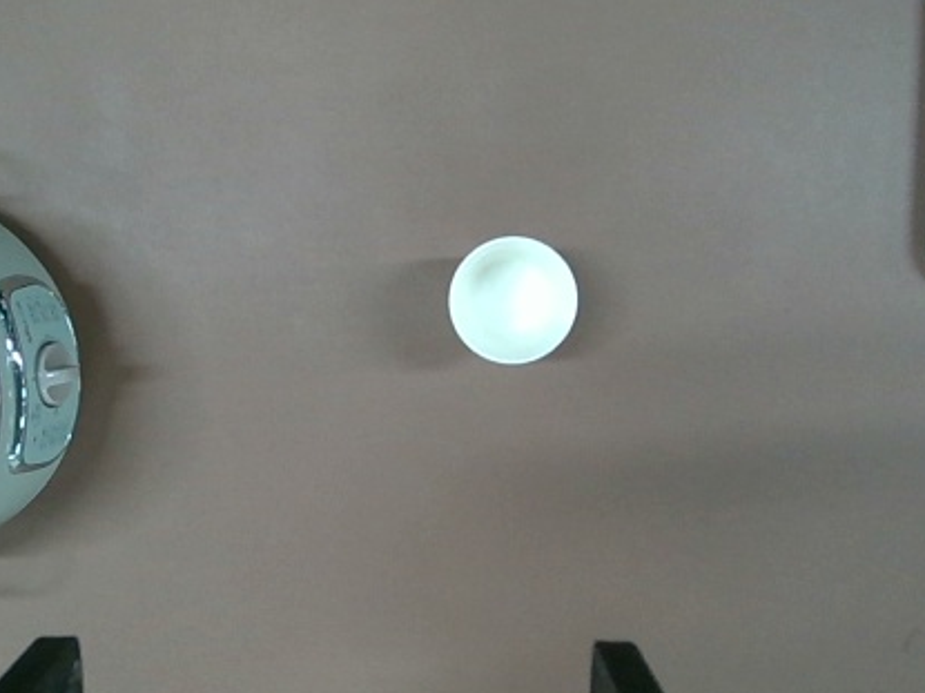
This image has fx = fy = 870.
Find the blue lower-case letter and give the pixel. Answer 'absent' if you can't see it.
absent

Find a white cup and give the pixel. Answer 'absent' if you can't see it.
(x=513, y=297)

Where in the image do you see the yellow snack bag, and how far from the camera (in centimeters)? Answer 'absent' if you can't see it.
absent

